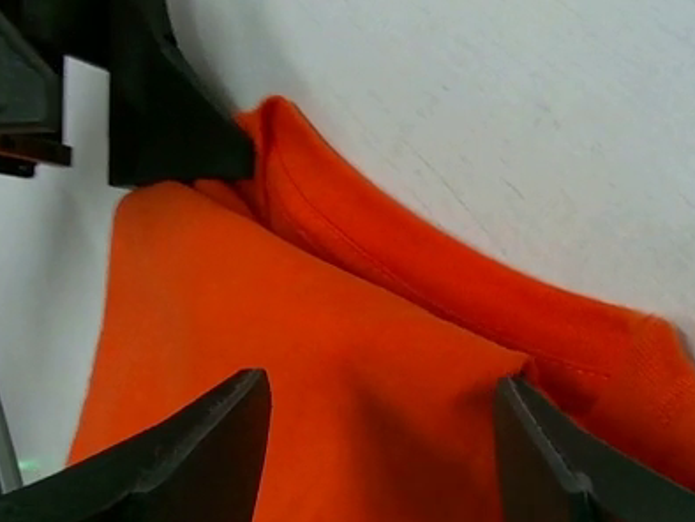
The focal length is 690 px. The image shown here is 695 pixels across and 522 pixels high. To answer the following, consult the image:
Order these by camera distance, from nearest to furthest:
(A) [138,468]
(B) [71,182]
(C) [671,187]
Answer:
(A) [138,468]
(C) [671,187]
(B) [71,182]

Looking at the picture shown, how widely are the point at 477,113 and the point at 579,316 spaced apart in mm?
69

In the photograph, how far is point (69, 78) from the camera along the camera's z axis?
447 mm

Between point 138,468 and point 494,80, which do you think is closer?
point 138,468

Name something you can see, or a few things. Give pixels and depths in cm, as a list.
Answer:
- cloth (381,392): 17.6 cm

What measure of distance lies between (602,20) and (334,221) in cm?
10.3

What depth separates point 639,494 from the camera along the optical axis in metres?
0.081

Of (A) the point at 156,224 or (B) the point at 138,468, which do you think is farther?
(A) the point at 156,224

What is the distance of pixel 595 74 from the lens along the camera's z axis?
168 mm

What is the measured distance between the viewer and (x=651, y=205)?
154 millimetres

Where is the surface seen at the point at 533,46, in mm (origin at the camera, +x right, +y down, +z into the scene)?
(49, -56, 183)

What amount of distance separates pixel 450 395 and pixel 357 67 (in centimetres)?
12.4

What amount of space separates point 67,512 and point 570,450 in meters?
0.068

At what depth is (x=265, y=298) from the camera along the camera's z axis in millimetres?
212

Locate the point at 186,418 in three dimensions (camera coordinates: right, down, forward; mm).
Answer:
(-28, 27, 120)

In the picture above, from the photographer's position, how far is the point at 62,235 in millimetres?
449

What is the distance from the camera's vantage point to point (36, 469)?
1.568 ft

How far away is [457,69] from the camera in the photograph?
0.203m
